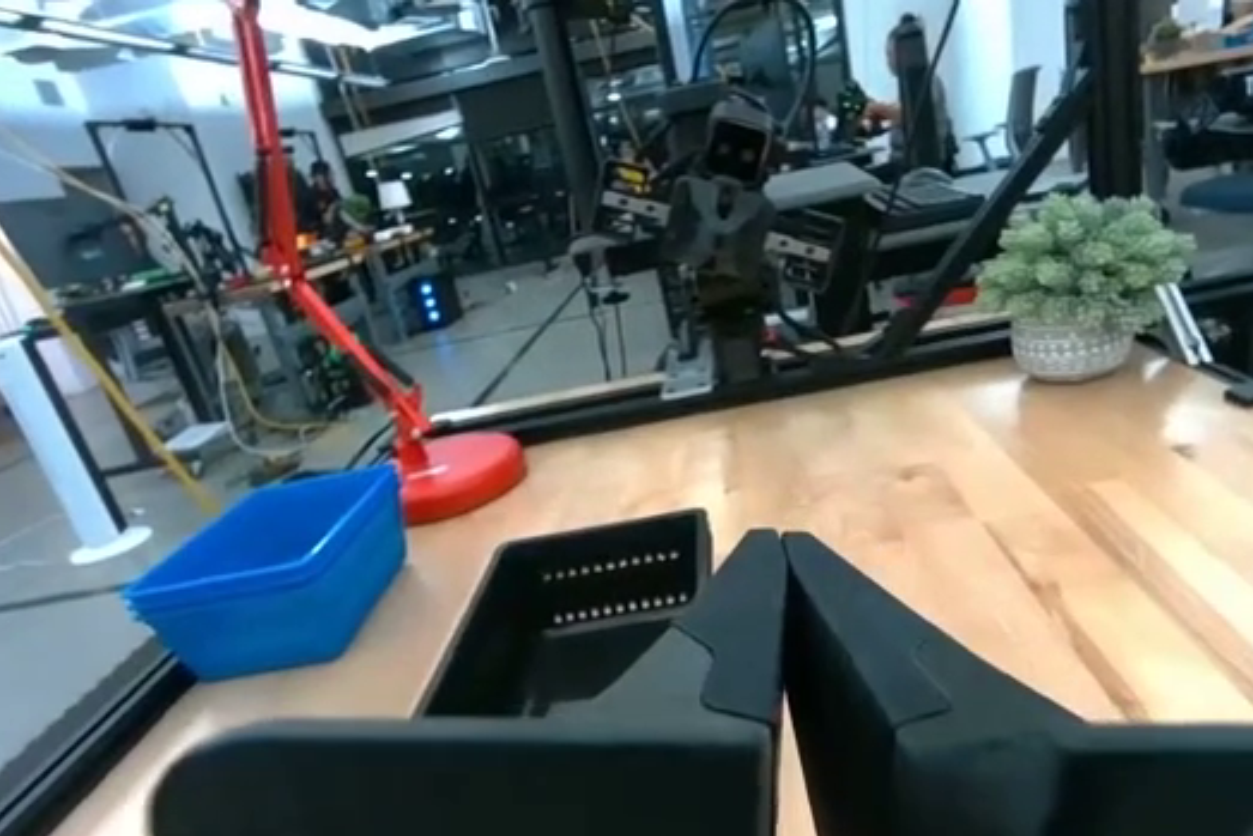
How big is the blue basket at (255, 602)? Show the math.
True size ≈ 16.3 cm
Edge pixels: (131, 603), (404, 554)
Apparent size = √((404 - 131)² + (603 - 554)²) = 277 px
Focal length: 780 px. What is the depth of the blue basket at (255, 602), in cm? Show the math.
Distance = focal length · true size / apparent size = 780 · 16.3 / 277 = 45.9 cm
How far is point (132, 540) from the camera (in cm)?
319.7
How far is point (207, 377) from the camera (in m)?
4.07
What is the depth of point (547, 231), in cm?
451.2
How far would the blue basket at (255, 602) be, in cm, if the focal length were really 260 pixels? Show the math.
Distance = focal length · true size / apparent size = 260 · 16.3 / 277 = 15.3 cm
